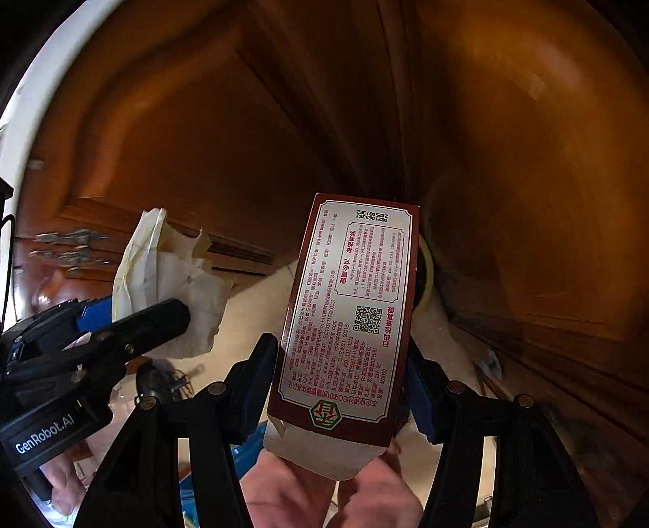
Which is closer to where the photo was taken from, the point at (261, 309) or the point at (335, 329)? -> the point at (335, 329)
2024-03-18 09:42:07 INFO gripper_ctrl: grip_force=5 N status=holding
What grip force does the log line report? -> 5 N
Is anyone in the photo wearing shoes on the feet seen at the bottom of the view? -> No, they look bare.
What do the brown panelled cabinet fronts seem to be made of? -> Wood
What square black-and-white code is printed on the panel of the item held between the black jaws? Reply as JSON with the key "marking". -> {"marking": "QR code"}
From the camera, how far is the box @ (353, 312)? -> about 9.2 cm
